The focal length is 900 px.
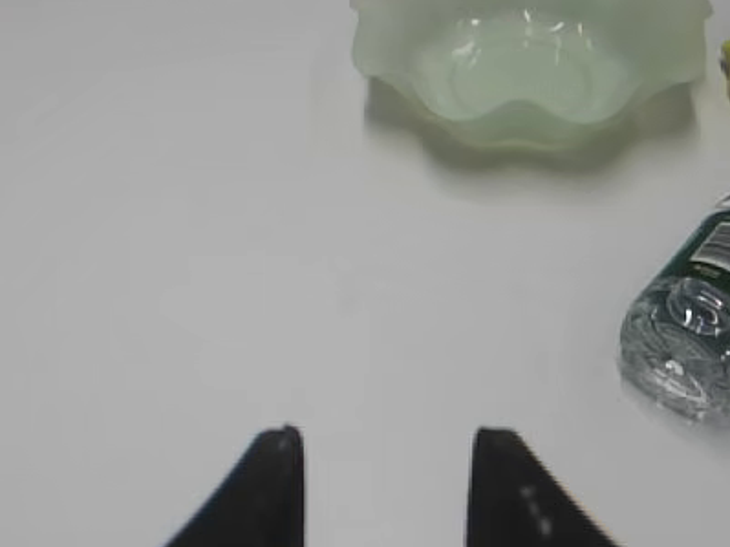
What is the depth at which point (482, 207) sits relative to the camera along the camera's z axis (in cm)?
49.8

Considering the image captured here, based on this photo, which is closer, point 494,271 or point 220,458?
point 220,458

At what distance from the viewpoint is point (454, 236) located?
0.483 metres

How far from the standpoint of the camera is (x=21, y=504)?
38.9 cm

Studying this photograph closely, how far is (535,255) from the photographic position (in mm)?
472

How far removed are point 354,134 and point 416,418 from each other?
20.5cm

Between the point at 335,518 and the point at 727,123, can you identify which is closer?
the point at 335,518

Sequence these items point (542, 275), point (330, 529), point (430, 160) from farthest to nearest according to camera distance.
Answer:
1. point (430, 160)
2. point (542, 275)
3. point (330, 529)

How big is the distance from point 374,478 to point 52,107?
339 millimetres

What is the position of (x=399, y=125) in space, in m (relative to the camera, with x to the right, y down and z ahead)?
(0.021, -0.091, 0.549)

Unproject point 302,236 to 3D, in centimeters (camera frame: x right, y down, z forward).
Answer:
(-3.4, -2.0, 48.8)

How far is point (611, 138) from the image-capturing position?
0.532 metres

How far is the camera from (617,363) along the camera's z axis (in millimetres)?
424

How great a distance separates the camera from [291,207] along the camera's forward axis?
505 millimetres

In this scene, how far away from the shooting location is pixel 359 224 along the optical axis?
493mm

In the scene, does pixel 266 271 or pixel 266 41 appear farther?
pixel 266 41

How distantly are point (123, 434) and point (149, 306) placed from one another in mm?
75

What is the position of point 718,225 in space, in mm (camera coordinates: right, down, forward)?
(160, -22, 410)

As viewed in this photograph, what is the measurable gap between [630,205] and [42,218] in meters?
0.326

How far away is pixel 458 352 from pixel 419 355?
0.019 metres

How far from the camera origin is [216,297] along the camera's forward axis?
0.462m

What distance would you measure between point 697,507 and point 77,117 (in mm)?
420

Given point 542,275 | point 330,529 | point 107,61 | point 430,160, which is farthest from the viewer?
point 107,61
